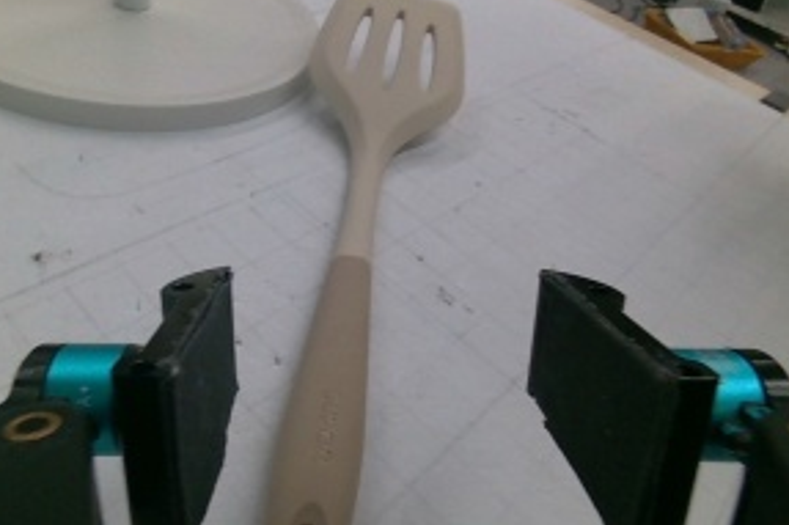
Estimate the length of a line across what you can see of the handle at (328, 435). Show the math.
True size ≈ 2.2 cm
Endpoints: (282, 428), (360, 440)
Size in pixels = √((360 − 282)² + (440 − 428)²) = 79 px
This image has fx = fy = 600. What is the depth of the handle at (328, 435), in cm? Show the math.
Depth = focal length × true size ÷ size in pixels = 600 × 2.2 ÷ 79 = 16.7 cm
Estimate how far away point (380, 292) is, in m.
0.224
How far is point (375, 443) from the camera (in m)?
0.180
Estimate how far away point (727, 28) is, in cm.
248.8
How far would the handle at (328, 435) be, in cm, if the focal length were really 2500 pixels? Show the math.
Depth = focal length × true size ÷ size in pixels = 2500 × 2.2 ÷ 79 = 69.6 cm
